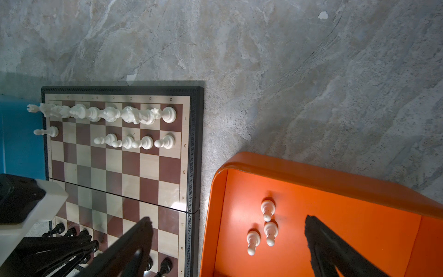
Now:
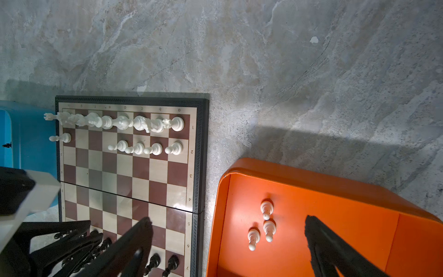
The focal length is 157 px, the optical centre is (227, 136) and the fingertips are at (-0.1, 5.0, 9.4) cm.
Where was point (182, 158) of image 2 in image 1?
[174, 153]
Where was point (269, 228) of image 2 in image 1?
[270, 230]
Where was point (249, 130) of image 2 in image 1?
[248, 121]
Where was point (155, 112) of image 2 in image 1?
[145, 103]
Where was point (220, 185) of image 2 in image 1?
[214, 182]
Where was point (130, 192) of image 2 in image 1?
[120, 190]
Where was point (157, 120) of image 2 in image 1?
[146, 111]
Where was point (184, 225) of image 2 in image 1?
[177, 225]
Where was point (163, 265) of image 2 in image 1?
[156, 268]
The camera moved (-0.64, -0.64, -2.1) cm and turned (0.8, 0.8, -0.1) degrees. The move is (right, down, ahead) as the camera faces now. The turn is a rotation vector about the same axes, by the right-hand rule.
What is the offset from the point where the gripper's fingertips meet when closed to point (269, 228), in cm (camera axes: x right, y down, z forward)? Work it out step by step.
Same point in image 1: (270, 230)
Lens distortion: small
With the camera's turn undone = (270, 230) rotated by (-0.8, -0.8, 0.1) degrees = (268, 233)
Parallax in y = 233 − 228 = 5 px, too small to triangulate
Depth ≈ 18.8 cm
Right of the camera ≈ 5.0 cm
Down from the camera ≈ 10.3 cm
Offset = (right, down, depth) − fingertips = (5.0, 10.3, 18.8) − (-0.1, 5.0, 9.4) = (5.1, 5.3, 9.4) cm
If I closed now, would that point be between the fingertips? no
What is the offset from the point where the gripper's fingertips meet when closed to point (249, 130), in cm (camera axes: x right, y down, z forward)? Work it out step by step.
Same point in image 1: (248, 121)
Lens distortion: small
With the camera's turn undone = (248, 121) rotated by (-0.8, -0.8, 0.1) degrees = (246, 123)
Parallax in y = 123 − 130 = -7 px, too small to triangulate
Depth ≈ 20.2 cm
Right of the camera = (x − centre x) × depth / focal length = (249 − 227) × 20.2 / 157 = 2.8 cm
Down from the camera = (y − centre y) × depth / focal length = (130 − 136) × 20.2 / 157 = -0.8 cm
Offset = (right, down, depth) − fingertips = (2.8, -0.8, 20.2) − (-0.1, 5.0, 9.4) = (2.9, -5.8, 10.8) cm
If I closed now, would that point be between the fingertips? no
